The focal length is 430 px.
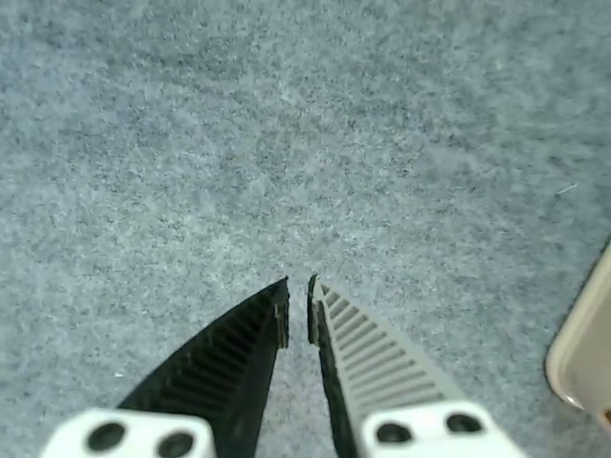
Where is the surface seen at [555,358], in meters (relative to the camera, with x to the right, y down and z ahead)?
(0.089, 0.046, 0.153)

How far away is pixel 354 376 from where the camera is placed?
88mm

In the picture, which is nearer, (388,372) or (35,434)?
(388,372)

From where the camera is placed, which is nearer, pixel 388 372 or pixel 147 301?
pixel 388 372

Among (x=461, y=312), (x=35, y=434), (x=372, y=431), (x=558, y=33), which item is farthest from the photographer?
(x=35, y=434)

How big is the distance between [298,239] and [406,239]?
3.7 cm

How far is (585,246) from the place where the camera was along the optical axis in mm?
146

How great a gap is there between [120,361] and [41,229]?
0.057 metres

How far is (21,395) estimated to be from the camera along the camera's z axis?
17.5 cm

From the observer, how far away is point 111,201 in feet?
0.502

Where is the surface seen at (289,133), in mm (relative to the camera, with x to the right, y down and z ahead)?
(-5, -32, 143)

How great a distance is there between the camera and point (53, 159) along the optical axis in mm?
151

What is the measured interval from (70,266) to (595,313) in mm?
186

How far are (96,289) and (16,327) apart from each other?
38 millimetres

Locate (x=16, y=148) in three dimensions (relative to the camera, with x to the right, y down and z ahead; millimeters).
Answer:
(-100, -28, 151)

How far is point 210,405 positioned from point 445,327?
3.94 inches

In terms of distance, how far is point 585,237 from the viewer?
14.5cm

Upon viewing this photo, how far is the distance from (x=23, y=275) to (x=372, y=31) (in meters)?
0.152

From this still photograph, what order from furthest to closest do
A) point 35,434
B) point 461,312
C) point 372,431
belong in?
point 35,434
point 461,312
point 372,431

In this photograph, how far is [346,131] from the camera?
0.466 feet

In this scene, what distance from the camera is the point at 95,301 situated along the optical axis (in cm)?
16.3

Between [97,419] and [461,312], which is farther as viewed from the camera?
[461,312]

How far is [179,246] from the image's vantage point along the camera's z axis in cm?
15.5
